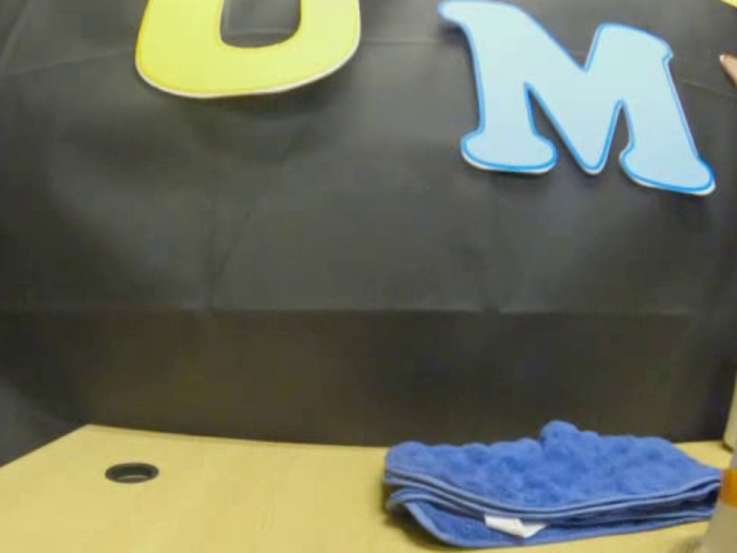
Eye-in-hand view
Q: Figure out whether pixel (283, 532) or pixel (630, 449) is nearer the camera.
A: pixel (283, 532)
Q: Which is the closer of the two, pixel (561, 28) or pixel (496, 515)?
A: pixel (496, 515)
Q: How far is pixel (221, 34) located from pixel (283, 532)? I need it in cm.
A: 67.1
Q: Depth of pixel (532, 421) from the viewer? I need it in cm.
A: 58.5
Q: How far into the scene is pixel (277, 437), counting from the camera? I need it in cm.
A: 56.6
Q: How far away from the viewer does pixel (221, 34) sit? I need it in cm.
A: 58.0
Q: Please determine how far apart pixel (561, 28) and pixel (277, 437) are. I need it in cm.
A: 78.6
